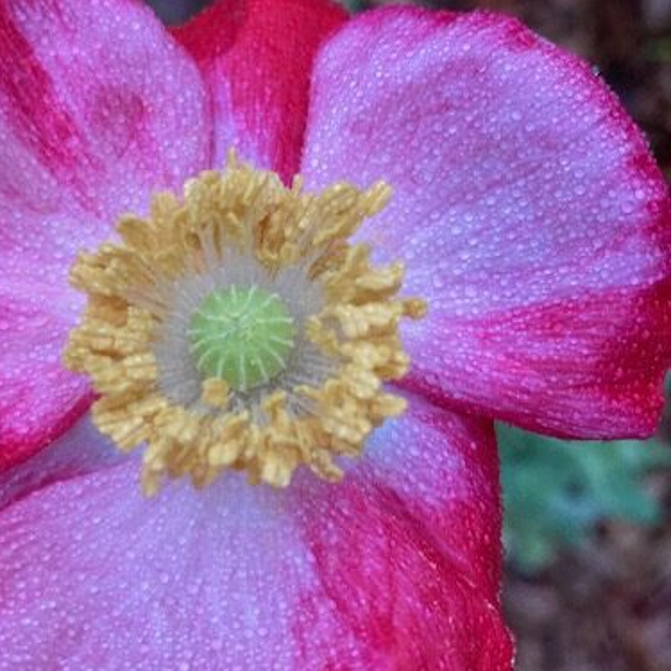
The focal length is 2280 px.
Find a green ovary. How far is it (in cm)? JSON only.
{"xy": [242, 335], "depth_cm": 17.3}
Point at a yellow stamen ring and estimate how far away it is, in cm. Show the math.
Position in the image: (283, 285)
Opposite edges: (68, 367), (398, 285)
Apparent size = √((398 - 68)² + (367 - 285)²) = 340 px
Real size ≈ 2.5 cm
Distance = focal length · real size / apparent size = 2280 · 2.5 / 340 = 16.8 cm
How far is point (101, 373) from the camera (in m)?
0.168
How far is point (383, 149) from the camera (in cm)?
17.6
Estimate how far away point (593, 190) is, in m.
0.171
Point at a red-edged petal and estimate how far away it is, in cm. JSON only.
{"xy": [238, 639], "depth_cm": 16.8}
